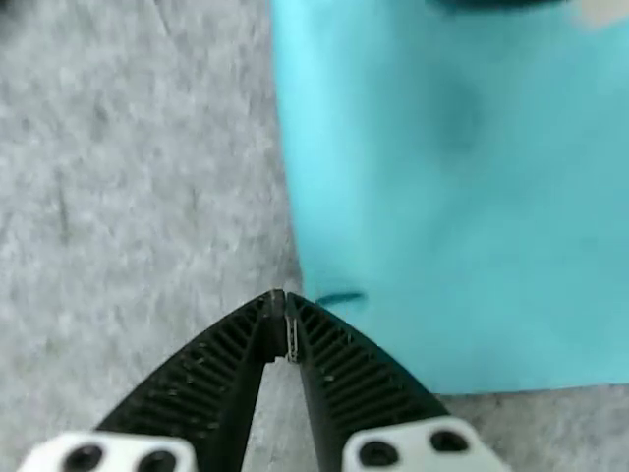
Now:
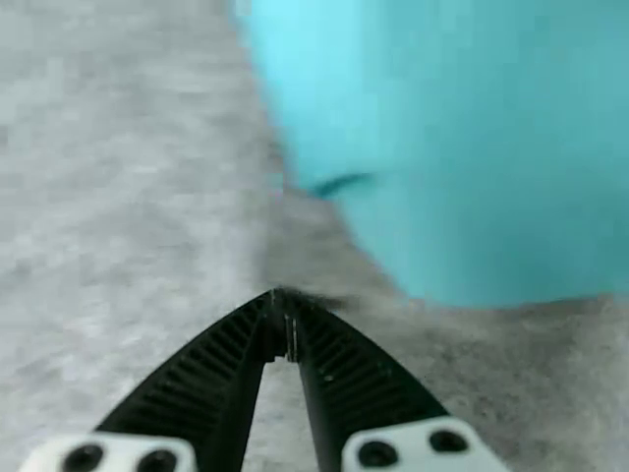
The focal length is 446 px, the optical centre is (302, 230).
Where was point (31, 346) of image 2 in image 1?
[40, 421]
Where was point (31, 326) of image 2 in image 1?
[47, 400]
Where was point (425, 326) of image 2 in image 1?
hidden
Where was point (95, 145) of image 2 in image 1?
[151, 246]
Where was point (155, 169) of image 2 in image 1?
[193, 269]
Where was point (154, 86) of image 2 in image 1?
[206, 209]
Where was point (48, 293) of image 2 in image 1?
[73, 369]
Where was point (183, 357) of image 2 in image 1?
on the gripper
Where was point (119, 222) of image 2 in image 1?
[153, 310]
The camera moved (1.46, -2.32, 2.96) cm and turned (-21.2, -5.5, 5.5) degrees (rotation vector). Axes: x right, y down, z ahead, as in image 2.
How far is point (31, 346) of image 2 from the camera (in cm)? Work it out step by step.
Same point in image 1: (40, 421)
Lens distortion: small
Corrected for the turn = (40, 421) rotated by (21.2, 5.5, -5.5) degrees = (123, 260)
Shift in x = 123 - 31 = 92 px
Pixels from centre = 123 - 302 = -179 px
Depth = (focal length * move right - pixels from centre * move ahead) / shift = (446 * 1.46 - (-179) * 2.96) / 92 = (651.16 - (-529.84)) / 92 = 1181 / 92 = 12.8 cm
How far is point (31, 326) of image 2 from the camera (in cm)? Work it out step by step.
Same point in image 1: (47, 400)
Lens distortion: small
Corrected for the turn = (47, 400) rotated by (21.2, 5.5, -5.5) degrees = (125, 243)
Shift in x = 125 - 31 = 94 px
Pixels from centre = 125 - 302 = -177 px
Depth = (focal length * move right - pixels from centre * move ahead) / shift = (446 * 1.46 - (-177) * 2.96) / 94 = (651.16 - (-523.92)) / 94 = 1175.08 / 94 = 12.5 cm
